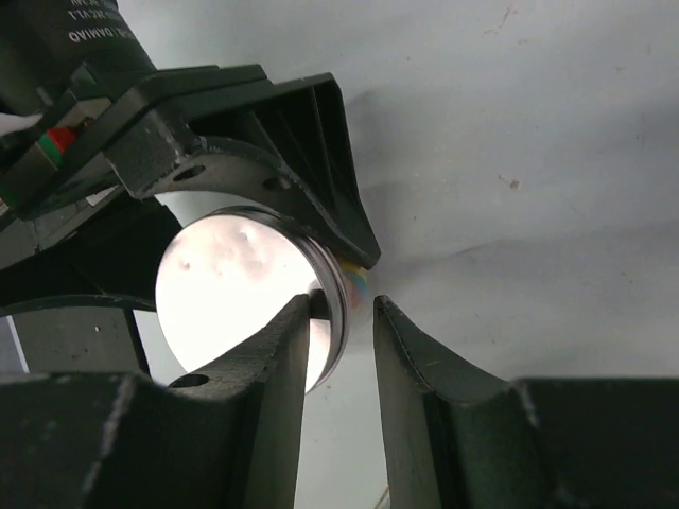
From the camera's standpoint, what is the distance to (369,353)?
222mm

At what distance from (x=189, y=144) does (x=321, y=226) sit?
71 millimetres

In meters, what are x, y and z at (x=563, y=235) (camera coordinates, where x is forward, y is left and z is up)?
(0.178, -0.095, 0.009)

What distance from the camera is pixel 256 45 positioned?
21.2 cm

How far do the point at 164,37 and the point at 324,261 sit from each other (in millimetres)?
174

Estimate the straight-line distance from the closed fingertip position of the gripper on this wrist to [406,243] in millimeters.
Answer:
67

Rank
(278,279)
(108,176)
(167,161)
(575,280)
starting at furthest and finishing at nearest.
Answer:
(575,280) > (278,279) > (108,176) > (167,161)

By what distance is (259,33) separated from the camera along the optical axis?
21.0 centimetres

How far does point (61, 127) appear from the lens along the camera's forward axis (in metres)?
0.095

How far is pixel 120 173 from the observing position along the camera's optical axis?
91mm

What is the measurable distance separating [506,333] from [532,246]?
4.3 centimetres

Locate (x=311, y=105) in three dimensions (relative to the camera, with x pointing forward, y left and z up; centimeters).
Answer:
(15.0, 1.2, 5.5)

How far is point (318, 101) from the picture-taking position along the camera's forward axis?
0.166 m

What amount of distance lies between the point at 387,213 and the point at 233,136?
106 mm

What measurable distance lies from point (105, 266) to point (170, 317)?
1.44 inches

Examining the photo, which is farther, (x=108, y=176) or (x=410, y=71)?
(x=410, y=71)

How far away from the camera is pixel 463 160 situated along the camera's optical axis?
0.613 feet

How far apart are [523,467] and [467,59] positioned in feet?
0.599

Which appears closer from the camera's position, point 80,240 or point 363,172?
point 80,240

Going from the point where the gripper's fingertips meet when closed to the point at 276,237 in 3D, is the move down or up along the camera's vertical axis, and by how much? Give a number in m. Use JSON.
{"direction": "up", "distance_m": 0.024}

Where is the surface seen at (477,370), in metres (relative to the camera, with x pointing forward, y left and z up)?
(0.083, -0.027, -0.023)

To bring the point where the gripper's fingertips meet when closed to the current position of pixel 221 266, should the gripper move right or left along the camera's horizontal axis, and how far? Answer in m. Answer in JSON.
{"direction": "left", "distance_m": 0.047}

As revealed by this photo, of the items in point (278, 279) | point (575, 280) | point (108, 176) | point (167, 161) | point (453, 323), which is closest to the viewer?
point (167, 161)

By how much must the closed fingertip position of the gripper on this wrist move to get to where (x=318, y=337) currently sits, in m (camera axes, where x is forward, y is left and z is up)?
(0.005, 0.008, -0.013)

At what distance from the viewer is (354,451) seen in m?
0.238

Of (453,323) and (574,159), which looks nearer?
(574,159)

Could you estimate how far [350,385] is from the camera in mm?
230
